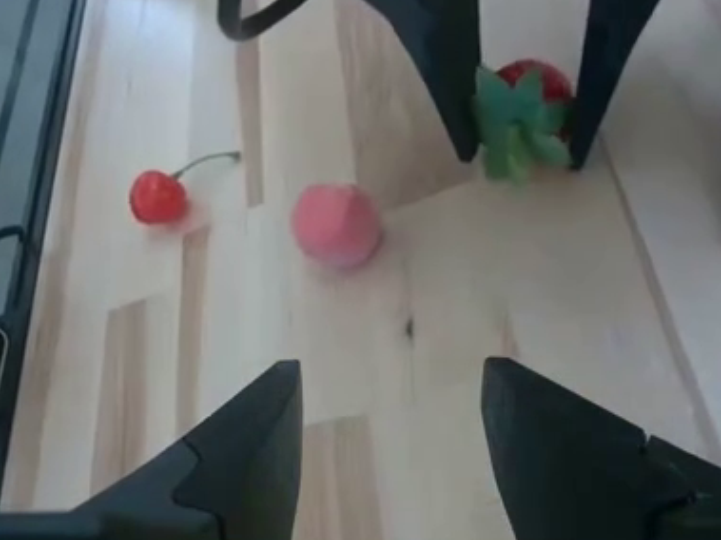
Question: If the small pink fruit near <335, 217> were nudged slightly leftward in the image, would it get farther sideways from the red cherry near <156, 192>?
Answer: No

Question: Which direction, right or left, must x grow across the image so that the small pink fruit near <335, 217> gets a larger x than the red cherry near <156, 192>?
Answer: Right

